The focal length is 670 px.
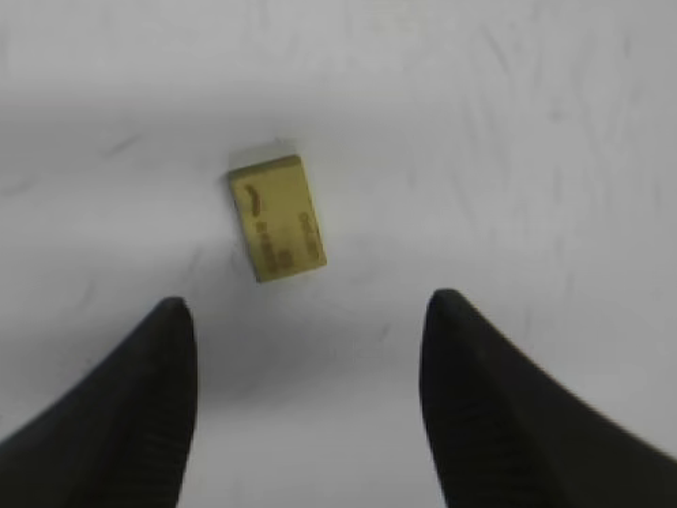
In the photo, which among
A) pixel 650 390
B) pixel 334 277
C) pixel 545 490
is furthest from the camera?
pixel 650 390

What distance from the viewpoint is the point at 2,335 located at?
19.9cm

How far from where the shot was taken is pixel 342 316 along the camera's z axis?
21.3cm

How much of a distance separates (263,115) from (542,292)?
10.7 cm

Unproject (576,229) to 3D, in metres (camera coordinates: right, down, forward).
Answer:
(0.075, -0.008, 0.215)

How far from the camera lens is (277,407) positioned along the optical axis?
0.727 feet

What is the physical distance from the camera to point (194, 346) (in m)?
0.12

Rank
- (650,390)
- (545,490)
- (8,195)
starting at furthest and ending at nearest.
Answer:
(650,390) > (8,195) > (545,490)

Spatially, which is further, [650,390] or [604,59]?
[650,390]

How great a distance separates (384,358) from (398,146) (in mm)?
70

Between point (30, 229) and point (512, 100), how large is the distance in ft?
0.47

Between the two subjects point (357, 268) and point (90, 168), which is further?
point (357, 268)

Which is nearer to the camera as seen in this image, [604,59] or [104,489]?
[104,489]

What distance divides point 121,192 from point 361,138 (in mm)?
71

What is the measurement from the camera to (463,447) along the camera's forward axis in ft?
0.33

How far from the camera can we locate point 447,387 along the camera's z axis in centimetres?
10.7

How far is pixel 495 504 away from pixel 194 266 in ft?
0.43

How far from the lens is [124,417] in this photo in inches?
3.21

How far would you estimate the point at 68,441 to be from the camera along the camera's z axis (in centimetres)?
7.6

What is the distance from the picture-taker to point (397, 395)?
227 millimetres

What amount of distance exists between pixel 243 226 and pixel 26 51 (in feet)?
0.25

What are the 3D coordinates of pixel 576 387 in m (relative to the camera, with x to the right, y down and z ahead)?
(0.081, 0.045, 0.236)

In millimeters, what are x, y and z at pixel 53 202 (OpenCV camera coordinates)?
(-81, -15, 187)
